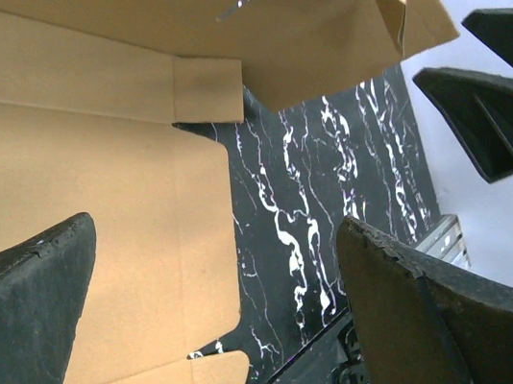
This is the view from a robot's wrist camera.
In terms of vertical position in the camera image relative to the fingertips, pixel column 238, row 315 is further down.
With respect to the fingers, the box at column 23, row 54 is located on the left.
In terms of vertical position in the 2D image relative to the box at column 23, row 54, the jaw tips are further down.
